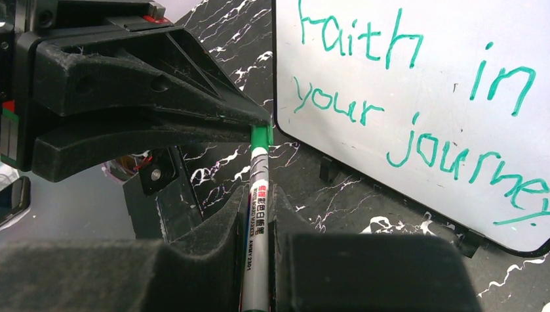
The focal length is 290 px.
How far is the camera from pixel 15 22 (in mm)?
95

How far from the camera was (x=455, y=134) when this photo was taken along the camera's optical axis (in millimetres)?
229

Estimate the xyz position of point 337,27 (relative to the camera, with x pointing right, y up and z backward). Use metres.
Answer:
(0.056, 0.116, -0.256)

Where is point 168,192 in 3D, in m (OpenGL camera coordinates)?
(-0.173, -0.058, -0.459)

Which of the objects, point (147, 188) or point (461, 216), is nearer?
point (461, 216)

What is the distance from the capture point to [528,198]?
214 millimetres

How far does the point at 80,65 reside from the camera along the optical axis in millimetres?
95

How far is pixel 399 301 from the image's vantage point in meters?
0.029

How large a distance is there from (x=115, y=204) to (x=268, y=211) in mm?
463

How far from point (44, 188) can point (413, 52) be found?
722mm

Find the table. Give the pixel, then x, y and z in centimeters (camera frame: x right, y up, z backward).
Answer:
(304, 188), at (3.8, -4.2, -36.9)

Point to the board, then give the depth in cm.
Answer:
[448,31], 19.8 cm

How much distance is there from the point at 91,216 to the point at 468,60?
0.589 meters

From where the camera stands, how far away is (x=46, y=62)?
0.093 meters

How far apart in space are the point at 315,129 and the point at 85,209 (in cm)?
45.8

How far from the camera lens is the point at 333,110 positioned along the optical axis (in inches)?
12.00

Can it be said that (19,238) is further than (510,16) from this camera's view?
Yes

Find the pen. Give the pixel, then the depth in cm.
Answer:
(257, 188), 14.2 cm

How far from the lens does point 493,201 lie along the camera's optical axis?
0.233m

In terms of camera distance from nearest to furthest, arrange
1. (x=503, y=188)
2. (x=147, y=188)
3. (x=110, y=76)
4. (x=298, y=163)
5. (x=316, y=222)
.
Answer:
(x=110, y=76)
(x=503, y=188)
(x=316, y=222)
(x=298, y=163)
(x=147, y=188)
